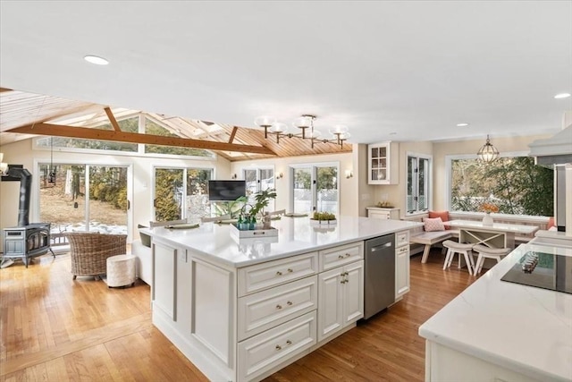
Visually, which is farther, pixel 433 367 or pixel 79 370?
pixel 79 370

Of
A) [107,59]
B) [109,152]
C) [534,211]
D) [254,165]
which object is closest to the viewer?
[107,59]

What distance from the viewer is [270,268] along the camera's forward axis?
7.02 ft

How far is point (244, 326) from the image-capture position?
6.52 ft

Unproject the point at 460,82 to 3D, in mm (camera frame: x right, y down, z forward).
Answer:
(1513, -937, 2516)

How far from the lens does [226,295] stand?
2.02m

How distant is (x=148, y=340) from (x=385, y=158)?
17.0 ft

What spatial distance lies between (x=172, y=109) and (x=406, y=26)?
2.77 meters

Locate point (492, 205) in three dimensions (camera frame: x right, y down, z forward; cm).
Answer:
(402, 28, 565)

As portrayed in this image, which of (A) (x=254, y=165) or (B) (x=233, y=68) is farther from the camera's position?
(A) (x=254, y=165)

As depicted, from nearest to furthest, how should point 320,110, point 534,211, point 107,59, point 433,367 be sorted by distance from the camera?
point 433,367, point 107,59, point 320,110, point 534,211

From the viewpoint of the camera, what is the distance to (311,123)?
3646 millimetres

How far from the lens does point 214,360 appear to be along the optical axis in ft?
7.11

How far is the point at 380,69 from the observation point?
223cm

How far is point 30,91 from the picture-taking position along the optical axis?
2717 millimetres

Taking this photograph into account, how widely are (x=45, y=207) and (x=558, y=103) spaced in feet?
29.7

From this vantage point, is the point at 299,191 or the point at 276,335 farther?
the point at 299,191

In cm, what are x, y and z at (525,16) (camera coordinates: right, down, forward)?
(123, -90, 150)

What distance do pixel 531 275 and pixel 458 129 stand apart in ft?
12.1

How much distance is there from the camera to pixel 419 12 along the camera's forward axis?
146 cm

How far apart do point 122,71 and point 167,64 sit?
0.42 m

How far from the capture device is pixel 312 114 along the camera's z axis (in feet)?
12.2

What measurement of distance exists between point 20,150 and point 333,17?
7445 millimetres
